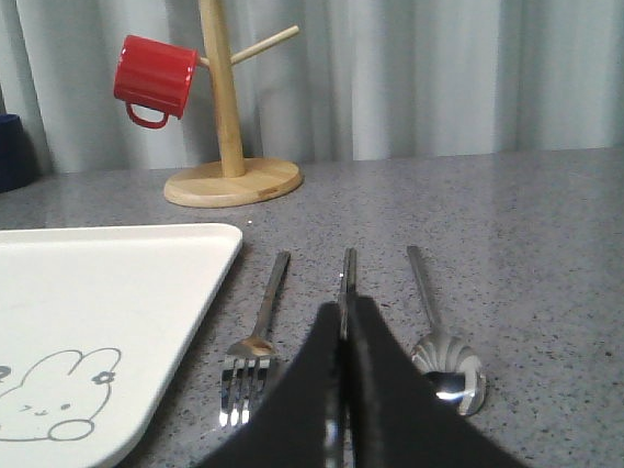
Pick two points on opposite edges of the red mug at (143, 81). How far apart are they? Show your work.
Real span ≈ 6.8 cm
Endpoints: (116, 75), (188, 93)
Span in pixels = √((188 - 116)² + (93 - 75)²) = 74 px
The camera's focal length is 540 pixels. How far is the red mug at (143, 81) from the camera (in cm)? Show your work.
Distance from the camera = focal length × real span / span in pixels = 540 × 6.8 / 74 = 49.6 cm
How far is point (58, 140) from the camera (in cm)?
68.8
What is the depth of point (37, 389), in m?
0.280
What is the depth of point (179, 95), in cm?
52.3
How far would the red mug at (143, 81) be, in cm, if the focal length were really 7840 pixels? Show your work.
Distance from the camera = focal length × real span / span in pixels = 7840 × 6.8 / 74 = 720.4 cm
